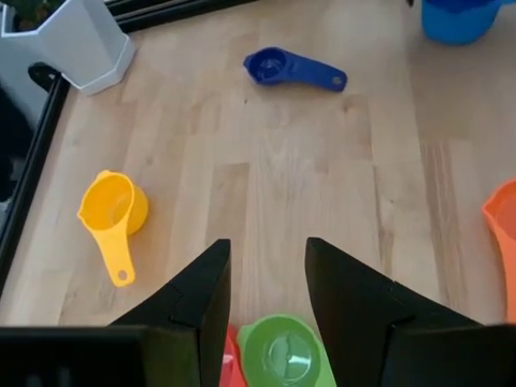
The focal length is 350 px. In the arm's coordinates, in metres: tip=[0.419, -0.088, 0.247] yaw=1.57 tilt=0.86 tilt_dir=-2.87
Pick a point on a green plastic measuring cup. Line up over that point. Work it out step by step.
Green plastic measuring cup: at (285, 349)
Going straight down, the gripper lands at: (332, 334)
Error right in the picture ~ -0.042 m
Error up in the picture ~ -0.013 m
Picture right, in the arm's axes = (cos(yaw), sin(yaw)) = (cos(1.57), sin(1.57)) = (0.001, 1.000)
Picture up, in the arm's axes = (-sin(yaw), cos(yaw)) = (-1.000, 0.001)
Move = error right * picture right + error up * picture up = -0.042 * (0.001, 1.000) + (-0.013) * (-1.000, 0.001) = (0.013, -0.042) m
Target = tip + move = (0.419, -0.088) + (0.013, -0.042) = (0.432, -0.130) m
Length of the move = sqrt(0.013**2 + (-0.042)**2) = 0.044 m
Lined up to begin with (within 0.02 m)? 0.044 >= 0.02, so no
